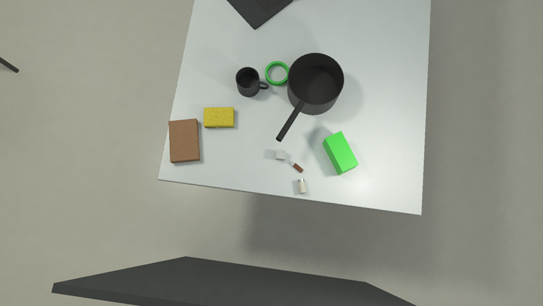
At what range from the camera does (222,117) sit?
1.365 m

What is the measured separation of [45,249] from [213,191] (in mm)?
956

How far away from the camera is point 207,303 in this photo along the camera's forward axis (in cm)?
80.4

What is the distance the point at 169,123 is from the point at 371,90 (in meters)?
0.770

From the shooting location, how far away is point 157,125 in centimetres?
217.5

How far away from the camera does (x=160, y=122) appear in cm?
218.0

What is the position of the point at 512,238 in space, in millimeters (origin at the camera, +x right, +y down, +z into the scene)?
(1317, 466, 2024)

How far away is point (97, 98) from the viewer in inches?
87.22

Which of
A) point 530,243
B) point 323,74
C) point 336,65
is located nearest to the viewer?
point 336,65

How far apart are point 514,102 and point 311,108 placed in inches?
62.19

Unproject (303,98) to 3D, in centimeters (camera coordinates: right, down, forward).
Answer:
(12.1, -20.6, 140.7)

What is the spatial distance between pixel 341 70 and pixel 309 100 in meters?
0.168

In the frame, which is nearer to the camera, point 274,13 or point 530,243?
point 274,13

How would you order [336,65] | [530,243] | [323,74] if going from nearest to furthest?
[336,65] → [323,74] → [530,243]

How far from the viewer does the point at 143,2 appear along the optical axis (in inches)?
92.93

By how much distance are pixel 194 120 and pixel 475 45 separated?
1.878 meters

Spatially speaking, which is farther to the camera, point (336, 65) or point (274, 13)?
point (274, 13)

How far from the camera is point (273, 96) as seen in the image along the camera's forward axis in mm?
1414

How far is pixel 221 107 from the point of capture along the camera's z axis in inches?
54.08

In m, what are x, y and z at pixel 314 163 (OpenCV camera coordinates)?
(0.156, 0.037, 1.355)

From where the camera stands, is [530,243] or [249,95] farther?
[530,243]

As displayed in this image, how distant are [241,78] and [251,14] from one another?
0.274 meters

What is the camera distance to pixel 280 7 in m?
1.486
